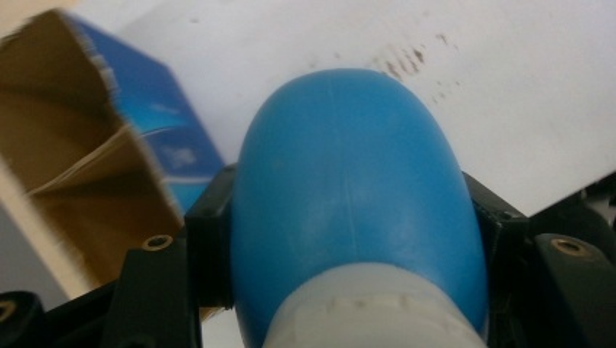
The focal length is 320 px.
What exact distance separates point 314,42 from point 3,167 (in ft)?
1.017

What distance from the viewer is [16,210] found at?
0.429 meters

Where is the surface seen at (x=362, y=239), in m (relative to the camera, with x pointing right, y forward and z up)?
(0.011, 0.064, -0.013)

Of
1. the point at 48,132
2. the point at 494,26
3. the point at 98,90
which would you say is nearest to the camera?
the point at 48,132

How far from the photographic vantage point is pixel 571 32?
14.12 inches

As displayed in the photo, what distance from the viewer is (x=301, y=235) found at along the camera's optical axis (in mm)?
67

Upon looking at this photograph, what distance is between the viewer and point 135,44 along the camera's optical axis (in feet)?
1.247

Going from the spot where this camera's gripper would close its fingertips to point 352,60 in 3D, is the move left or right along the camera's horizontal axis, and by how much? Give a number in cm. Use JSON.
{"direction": "right", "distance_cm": 4.2}

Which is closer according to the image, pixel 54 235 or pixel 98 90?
pixel 54 235

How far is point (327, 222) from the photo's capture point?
67 mm

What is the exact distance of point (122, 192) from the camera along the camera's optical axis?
329 millimetres

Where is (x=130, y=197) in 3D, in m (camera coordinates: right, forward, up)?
(-0.190, 0.335, -0.025)

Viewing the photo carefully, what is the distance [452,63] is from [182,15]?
0.325 m

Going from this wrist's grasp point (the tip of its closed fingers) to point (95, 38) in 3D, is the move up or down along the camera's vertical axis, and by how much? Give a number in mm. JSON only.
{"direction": "up", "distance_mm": 112}

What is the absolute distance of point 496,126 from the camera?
374 millimetres

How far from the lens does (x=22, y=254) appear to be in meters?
0.435

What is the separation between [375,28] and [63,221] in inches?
14.33

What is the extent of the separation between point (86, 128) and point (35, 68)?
0.086m

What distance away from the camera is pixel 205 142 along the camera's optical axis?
36.3 centimetres

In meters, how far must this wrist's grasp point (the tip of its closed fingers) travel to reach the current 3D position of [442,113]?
0.311

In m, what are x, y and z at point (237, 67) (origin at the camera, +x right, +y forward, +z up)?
(-0.085, 0.378, 0.129)

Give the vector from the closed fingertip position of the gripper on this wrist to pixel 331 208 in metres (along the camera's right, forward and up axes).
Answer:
(-0.004, -0.046, 0.000)

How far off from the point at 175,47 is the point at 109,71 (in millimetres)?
167

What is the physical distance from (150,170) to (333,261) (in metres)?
0.369

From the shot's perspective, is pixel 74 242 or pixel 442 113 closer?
pixel 74 242

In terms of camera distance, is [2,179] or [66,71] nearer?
[66,71]

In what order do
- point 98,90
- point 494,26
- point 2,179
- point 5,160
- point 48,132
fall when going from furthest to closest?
point 2,179
point 494,26
point 98,90
point 48,132
point 5,160
